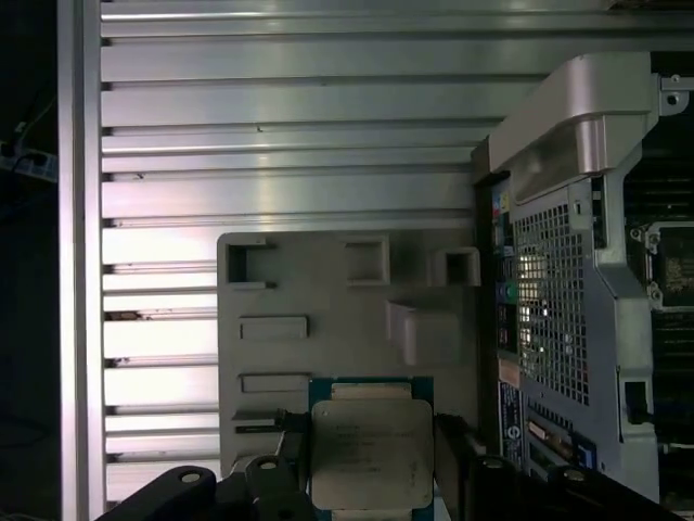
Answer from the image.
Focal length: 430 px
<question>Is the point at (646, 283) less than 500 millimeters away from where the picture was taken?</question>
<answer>yes</answer>
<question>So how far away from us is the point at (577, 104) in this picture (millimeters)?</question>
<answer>around 208 millimeters</answer>
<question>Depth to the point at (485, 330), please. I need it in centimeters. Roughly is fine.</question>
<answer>around 35 centimeters</answer>
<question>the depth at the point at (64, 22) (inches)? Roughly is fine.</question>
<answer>around 14 inches</answer>
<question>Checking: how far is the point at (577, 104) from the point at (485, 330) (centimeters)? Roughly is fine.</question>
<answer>around 20 centimeters</answer>
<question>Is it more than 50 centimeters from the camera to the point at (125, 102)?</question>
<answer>no</answer>
